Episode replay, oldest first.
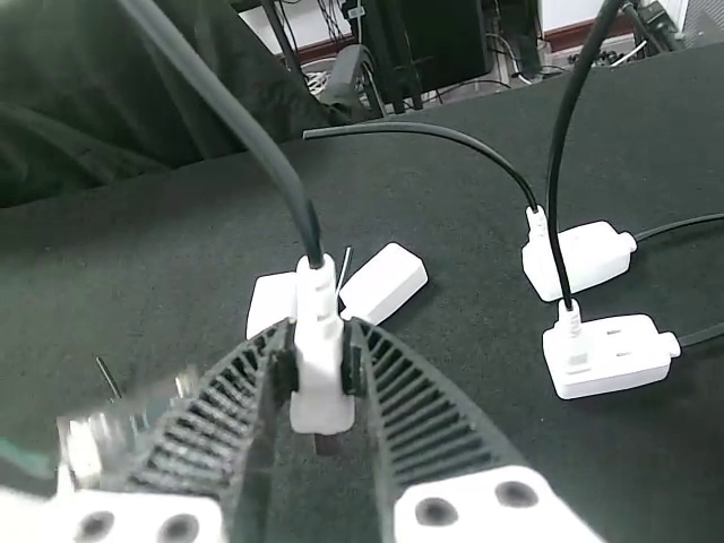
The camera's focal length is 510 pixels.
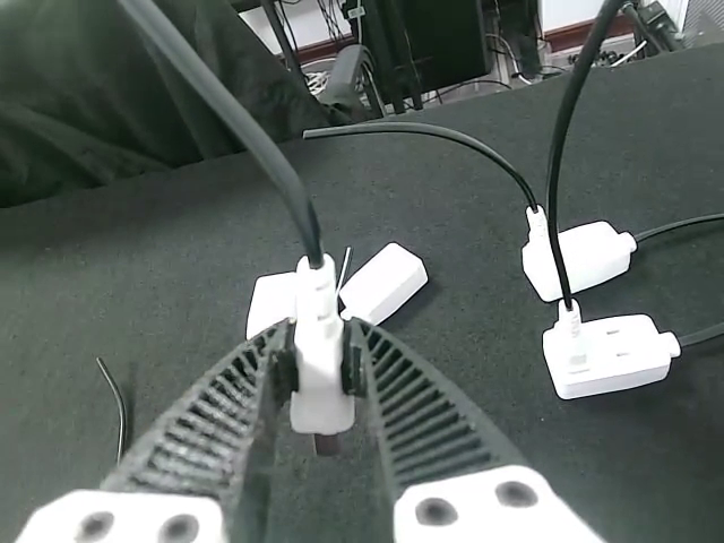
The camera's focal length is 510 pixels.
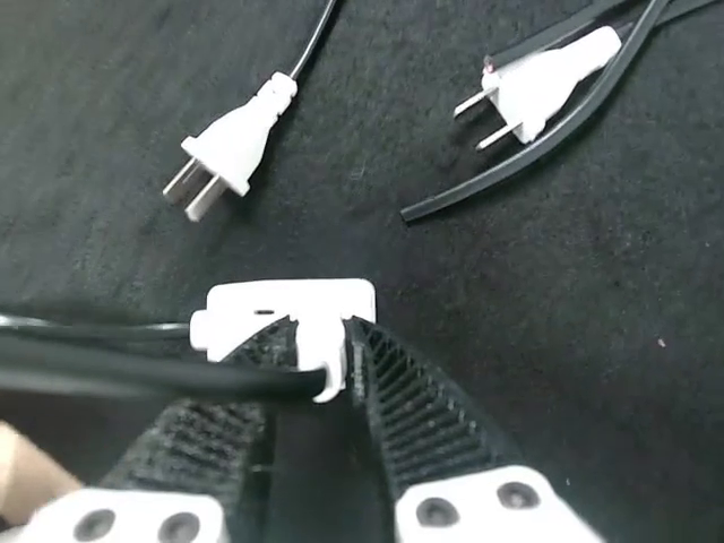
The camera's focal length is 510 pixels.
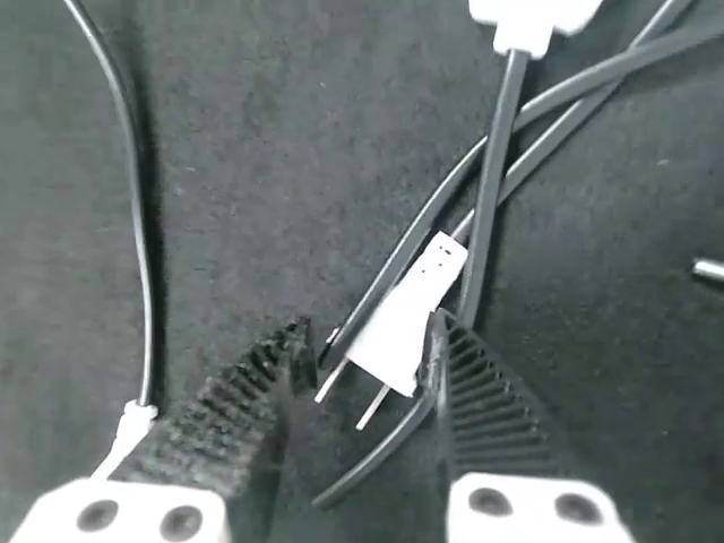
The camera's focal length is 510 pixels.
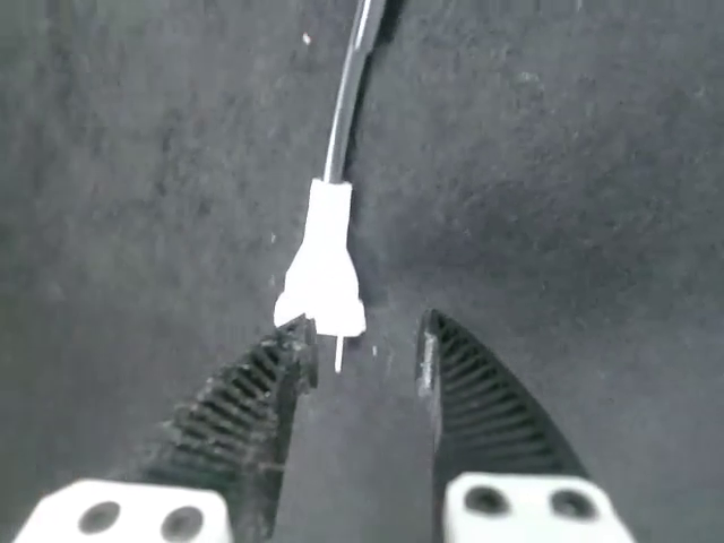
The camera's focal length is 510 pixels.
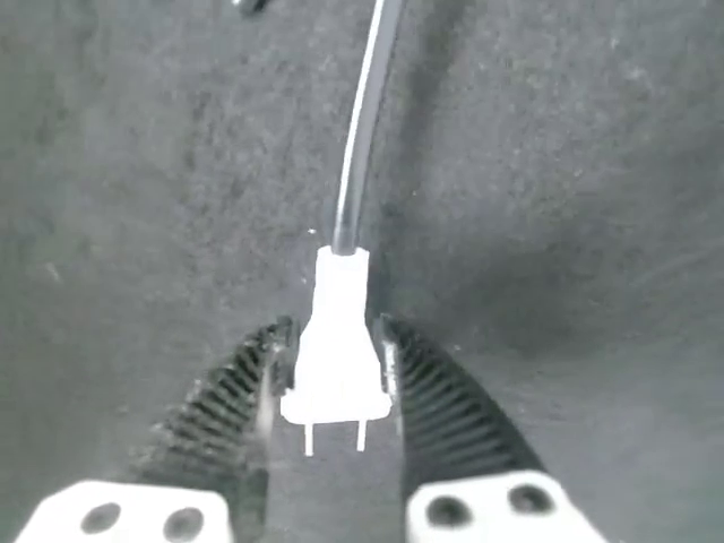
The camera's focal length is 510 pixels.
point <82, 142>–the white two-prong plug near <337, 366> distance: 3 inches
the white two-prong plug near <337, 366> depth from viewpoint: 4 inches
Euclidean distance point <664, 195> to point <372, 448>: 4 inches
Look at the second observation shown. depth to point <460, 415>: 4 inches
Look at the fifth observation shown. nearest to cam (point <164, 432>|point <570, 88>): point <164, 432>
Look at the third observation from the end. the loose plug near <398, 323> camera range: 5 inches
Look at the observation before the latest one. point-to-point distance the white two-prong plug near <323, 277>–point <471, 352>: 2 inches
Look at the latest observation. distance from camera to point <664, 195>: 4 inches
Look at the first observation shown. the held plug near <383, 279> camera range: 12 inches
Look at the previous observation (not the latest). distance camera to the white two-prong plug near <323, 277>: 5 inches
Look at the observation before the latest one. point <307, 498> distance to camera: 7 inches
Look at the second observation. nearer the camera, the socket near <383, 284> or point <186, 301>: the socket near <383, 284>
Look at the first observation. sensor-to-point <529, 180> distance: 13 inches
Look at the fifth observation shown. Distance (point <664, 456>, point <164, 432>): 6 inches
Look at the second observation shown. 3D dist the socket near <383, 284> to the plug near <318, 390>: 7 inches
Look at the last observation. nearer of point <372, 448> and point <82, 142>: point <82, 142>
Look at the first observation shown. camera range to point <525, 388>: 10 inches
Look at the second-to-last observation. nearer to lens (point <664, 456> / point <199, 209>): point <199, 209>
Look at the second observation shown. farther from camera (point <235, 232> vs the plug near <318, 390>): point <235, 232>
